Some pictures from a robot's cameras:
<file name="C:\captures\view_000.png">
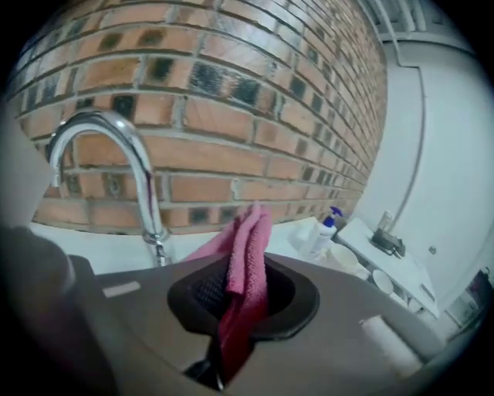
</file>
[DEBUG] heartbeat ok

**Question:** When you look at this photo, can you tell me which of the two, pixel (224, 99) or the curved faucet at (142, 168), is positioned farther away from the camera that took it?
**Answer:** As for pixel (224, 99) and the curved faucet at (142, 168), the farther away is pixel (224, 99).

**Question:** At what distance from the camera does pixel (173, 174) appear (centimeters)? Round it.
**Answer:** In camera coordinates, pixel (173, 174) has a depth of 17cm.

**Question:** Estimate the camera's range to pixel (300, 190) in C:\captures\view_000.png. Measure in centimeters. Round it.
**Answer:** The distance from the camera to pixel (300, 190) in C:\captures\view_000.png is 33cm.

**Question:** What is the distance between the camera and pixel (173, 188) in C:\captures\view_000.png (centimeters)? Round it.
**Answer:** Looking through the camera, pixel (173, 188) in C:\captures\view_000.png is about 18cm away.

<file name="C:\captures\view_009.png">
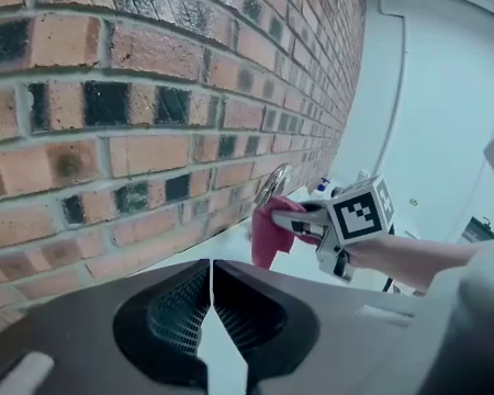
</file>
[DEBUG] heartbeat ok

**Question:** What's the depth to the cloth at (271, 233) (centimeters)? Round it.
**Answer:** The depth of the cloth at (271, 233) is 32cm.

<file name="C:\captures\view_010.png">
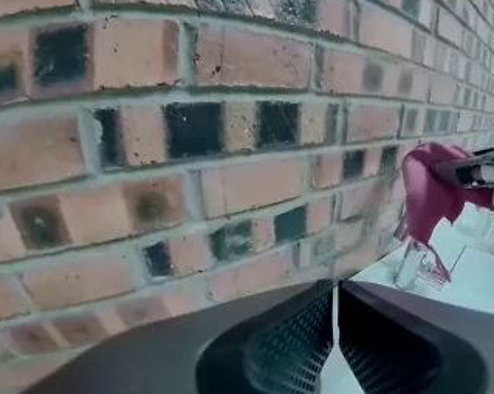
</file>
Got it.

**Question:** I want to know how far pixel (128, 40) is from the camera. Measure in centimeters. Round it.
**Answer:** The range from the camera to pixel (128, 40) is 15cm.

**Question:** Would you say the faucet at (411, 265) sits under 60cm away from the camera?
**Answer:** yes

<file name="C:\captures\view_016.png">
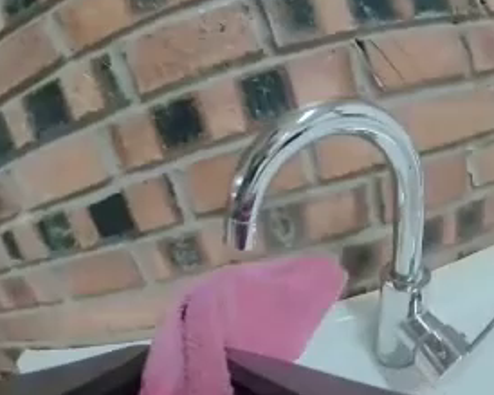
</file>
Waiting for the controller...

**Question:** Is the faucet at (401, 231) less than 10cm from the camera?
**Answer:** no

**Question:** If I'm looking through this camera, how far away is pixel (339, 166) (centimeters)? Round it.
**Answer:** From the viewpoint of this photo, pixel (339, 166) is 25cm away.

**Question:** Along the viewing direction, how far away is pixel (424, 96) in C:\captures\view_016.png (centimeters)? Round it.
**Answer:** The picture puts pixel (424, 96) in C:\captures\view_016.png at a depth of 24cm.

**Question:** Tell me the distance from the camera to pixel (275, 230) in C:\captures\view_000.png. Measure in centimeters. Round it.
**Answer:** The depth of pixel (275, 230) in C:\captures\view_000.png is 34cm.

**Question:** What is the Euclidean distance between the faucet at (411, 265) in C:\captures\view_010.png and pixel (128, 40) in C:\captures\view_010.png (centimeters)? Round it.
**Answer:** The real-world distance between the faucet at (411, 265) in C:\captures\view_010.png and pixel (128, 40) in C:\captures\view_010.png is approximately 50cm.

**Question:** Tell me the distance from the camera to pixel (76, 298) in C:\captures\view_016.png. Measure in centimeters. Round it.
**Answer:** In camera coordinates, pixel (76, 298) in C:\captures\view_016.png has a depth of 27cm.

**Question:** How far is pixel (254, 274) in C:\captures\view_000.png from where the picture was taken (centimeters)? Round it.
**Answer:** The camera sees pixel (254, 274) in C:\captures\view_000.png at a depth of 7cm.

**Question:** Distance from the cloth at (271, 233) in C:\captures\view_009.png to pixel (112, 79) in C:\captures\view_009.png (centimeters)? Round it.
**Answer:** The estimated distance from the cloth at (271, 233) in C:\captures\view_009.png to pixel (112, 79) in C:\captures\view_009.png is 33cm.

